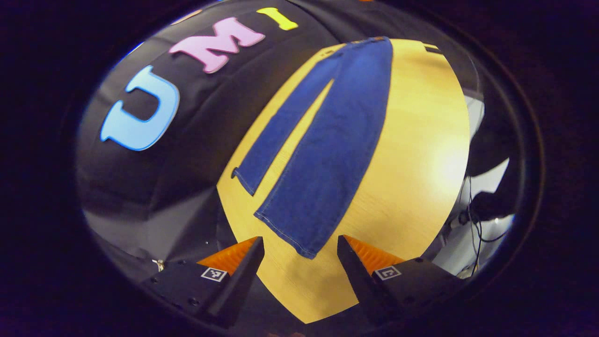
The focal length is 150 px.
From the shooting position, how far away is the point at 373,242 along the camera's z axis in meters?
0.17

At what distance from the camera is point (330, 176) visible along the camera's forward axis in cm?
26.2

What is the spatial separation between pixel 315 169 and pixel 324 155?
0.114 feet

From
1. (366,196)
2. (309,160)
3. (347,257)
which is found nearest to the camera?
(347,257)

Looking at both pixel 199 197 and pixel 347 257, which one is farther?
pixel 199 197

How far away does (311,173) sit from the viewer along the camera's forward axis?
0.29 meters

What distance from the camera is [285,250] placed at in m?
0.26

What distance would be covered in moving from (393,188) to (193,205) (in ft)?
2.26

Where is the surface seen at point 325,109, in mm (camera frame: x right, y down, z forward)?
(63, -169, 328)

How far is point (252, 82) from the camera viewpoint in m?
0.47

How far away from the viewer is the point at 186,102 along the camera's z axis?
361 millimetres

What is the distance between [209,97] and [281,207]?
0.50 metres

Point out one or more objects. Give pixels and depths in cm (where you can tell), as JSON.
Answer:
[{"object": "cuffs", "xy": [285, 229], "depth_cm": 27.8}, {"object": "pale wooden counter", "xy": [421, 158]}, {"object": "waist", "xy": [369, 42]}]

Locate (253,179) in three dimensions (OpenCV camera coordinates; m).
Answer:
(-0.133, 0.028, 0.421)

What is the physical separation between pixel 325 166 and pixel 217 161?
481 millimetres

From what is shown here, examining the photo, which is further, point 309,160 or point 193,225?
point 193,225

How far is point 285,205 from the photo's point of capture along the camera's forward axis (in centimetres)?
30.4

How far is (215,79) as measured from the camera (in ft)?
1.25
